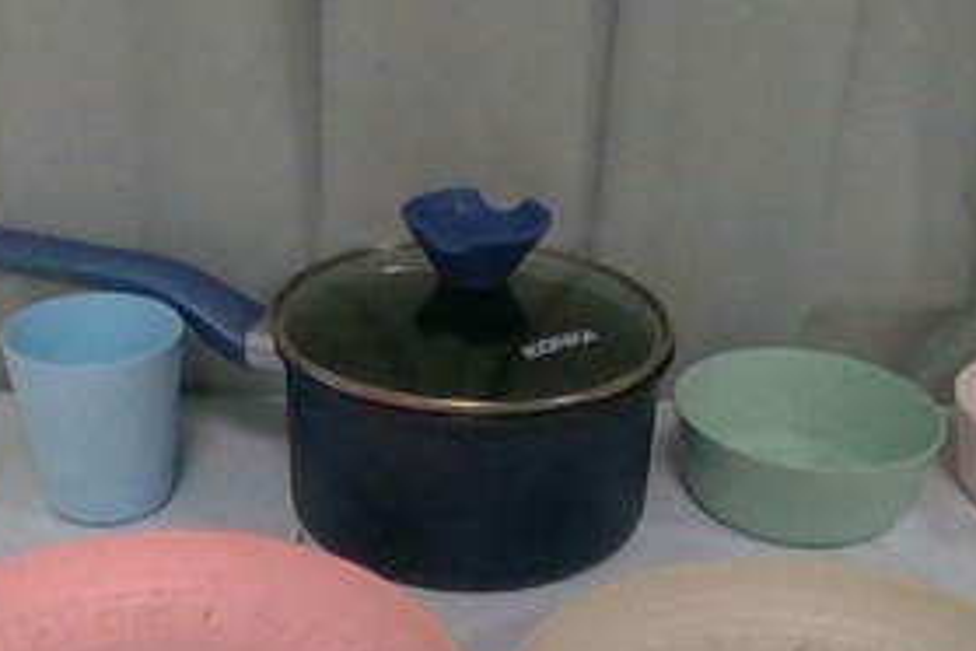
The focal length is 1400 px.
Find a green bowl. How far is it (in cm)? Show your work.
Location: (820, 481)
Opposite edges: (680, 446), (939, 446)
Apparent size = 939 - 680 = 259 px
True size ≈ 11.2 cm
Depth = focal length * true size / apparent size = 1400 * 11.2 / 259 = 60.5 cm
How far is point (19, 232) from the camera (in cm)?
64.2
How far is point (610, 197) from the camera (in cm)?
64.0
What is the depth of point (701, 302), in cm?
67.9
